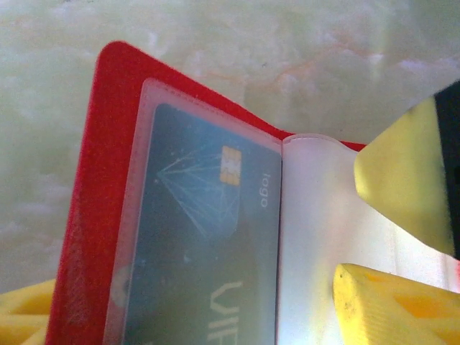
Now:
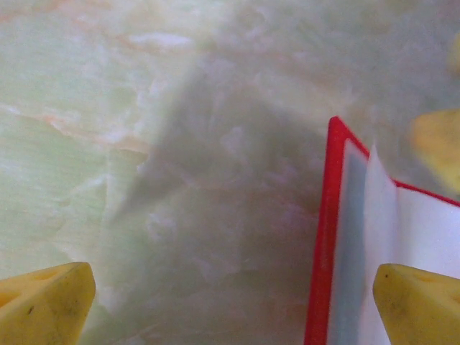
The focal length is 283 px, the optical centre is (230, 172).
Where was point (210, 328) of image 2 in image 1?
out of view
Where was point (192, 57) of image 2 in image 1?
out of view
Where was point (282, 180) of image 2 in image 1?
[45, 209]
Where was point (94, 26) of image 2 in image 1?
out of view
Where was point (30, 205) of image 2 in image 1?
out of view
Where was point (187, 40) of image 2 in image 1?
out of view
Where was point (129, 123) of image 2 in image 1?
out of view
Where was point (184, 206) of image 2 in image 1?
out of view
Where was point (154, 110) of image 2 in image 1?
out of view
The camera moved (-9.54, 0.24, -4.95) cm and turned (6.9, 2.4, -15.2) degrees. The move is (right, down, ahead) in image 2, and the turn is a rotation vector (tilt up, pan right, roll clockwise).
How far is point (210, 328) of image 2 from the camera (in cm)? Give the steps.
Same point in image 1: out of view, so can't triangulate
Estimated depth ≈ 11.4 cm
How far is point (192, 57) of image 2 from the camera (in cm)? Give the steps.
Same point in image 1: out of view, so can't triangulate
Estimated depth ≈ 14.4 cm
